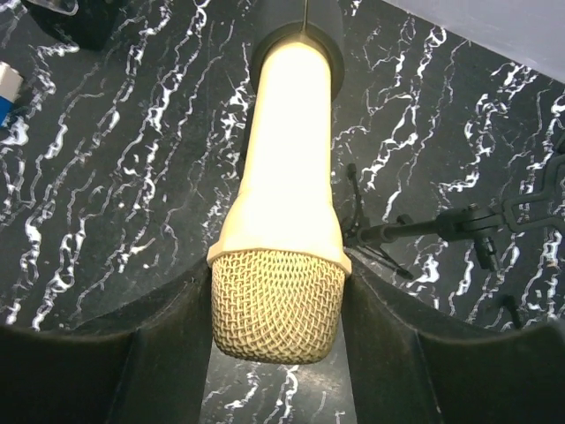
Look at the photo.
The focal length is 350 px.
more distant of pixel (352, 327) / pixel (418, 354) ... pixel (352, 327)
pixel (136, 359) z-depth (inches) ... 2.5
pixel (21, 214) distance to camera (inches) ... 18.3
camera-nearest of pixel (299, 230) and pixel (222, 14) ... pixel (299, 230)
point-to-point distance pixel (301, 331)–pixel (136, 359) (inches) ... 2.2
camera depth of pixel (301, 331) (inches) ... 4.3
